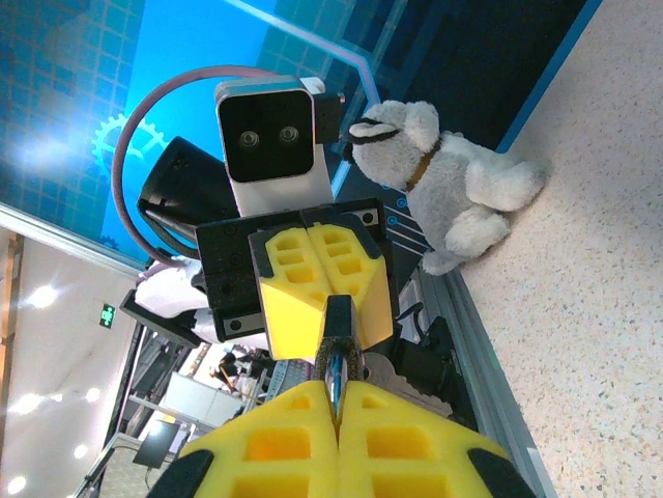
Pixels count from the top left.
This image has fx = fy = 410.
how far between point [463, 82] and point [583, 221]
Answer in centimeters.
Roughly 36.1 cm
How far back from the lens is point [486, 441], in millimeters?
Roughly 66 mm
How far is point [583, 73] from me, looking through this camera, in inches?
Roughly 18.9 in
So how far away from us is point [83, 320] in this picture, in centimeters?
Roughly 407.1 cm
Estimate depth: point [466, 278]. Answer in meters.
Roughly 0.547 m
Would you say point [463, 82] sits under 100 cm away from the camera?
Yes
